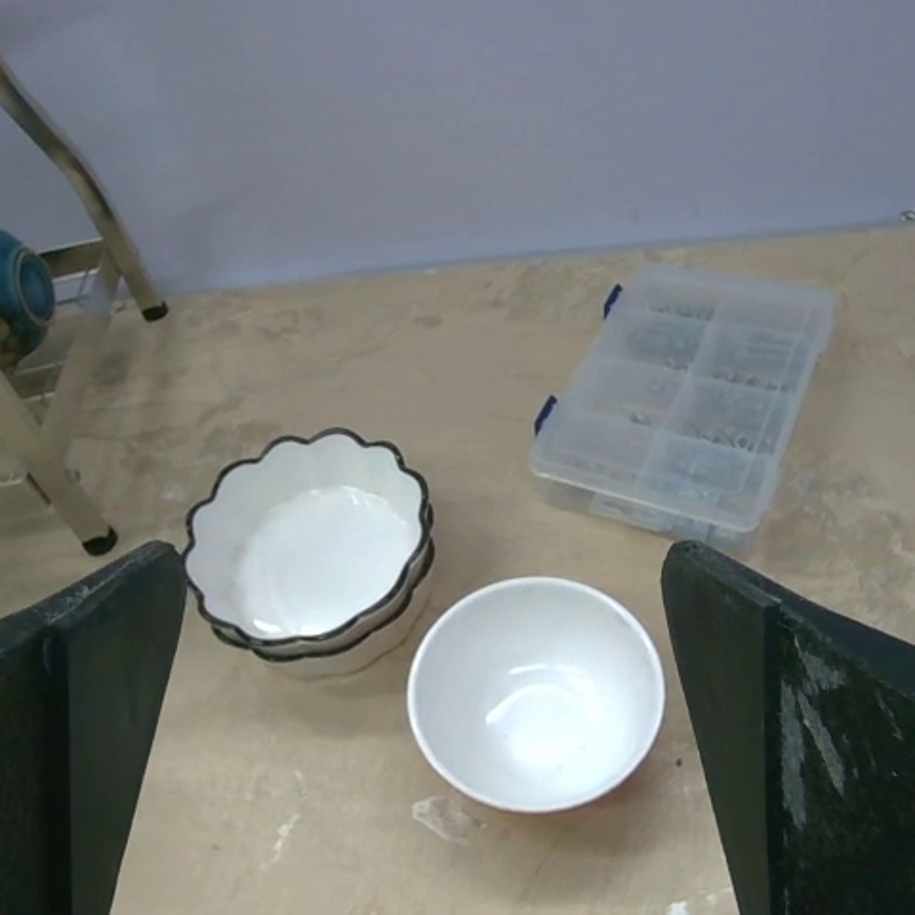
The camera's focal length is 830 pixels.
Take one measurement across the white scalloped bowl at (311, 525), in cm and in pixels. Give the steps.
Real size ≈ 13.6 cm
Edges: (201, 610), (407, 468)
Size in the image = sqrt((407 - 201)^2 + (610 - 468)^2) = 250 px
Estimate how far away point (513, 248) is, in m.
0.726
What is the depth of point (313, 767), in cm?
43.3
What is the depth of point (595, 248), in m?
0.714
